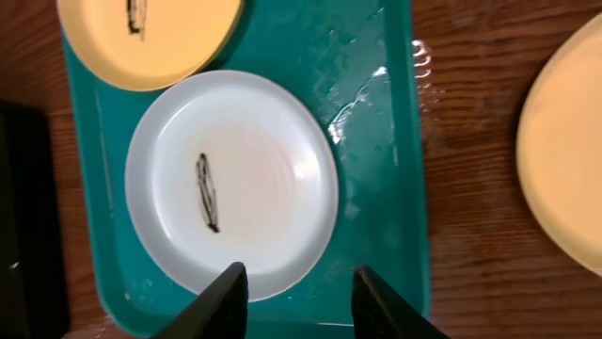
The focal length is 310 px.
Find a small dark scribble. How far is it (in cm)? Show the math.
Pixel: (207, 193)
Endpoints: (201, 154), (213, 232)
Apparent size = sqrt((213 - 201)**2 + (232 - 154)**2) = 79 px
True size ~ 7.0 cm
Distance from the camera = focal length * true size / apparent size = 310 * 7.0 / 79 = 27.5 cm
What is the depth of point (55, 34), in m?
0.30
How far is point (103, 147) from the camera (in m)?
0.30
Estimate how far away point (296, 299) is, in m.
0.26
